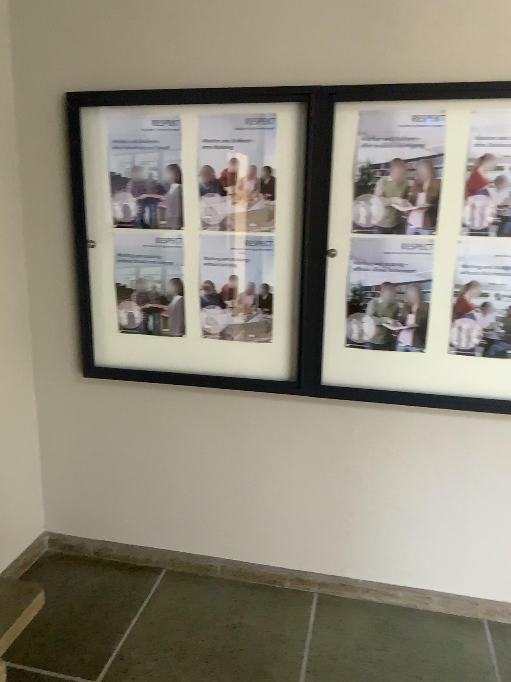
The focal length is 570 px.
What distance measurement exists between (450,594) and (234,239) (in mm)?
1674

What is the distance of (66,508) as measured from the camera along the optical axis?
2637 mm

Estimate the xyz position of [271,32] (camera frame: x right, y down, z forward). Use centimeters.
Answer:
(6, -106, 199)

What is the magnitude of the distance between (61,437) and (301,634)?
1.31 meters

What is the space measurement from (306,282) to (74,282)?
0.99 m

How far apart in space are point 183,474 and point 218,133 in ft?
4.65

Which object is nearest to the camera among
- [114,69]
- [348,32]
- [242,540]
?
[348,32]

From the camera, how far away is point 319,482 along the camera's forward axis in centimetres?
234

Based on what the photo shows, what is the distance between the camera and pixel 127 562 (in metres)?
2.54

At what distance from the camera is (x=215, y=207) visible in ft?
7.13

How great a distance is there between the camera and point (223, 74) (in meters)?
2.06

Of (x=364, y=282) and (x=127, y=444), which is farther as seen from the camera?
(x=127, y=444)

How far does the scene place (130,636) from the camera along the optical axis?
6.93ft

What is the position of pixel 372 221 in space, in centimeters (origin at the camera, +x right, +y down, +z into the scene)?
(43, -41, 205)

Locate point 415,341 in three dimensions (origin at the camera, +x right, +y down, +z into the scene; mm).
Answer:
(601, 28, 2115)

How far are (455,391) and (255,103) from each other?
1.29 meters

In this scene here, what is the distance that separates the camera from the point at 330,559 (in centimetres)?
240

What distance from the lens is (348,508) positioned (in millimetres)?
2332

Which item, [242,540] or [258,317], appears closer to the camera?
[258,317]

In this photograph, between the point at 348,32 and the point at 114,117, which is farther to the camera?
the point at 114,117

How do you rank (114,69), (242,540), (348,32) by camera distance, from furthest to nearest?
(242,540) → (114,69) → (348,32)

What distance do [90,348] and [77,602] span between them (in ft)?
3.37

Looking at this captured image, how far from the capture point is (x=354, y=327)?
216cm
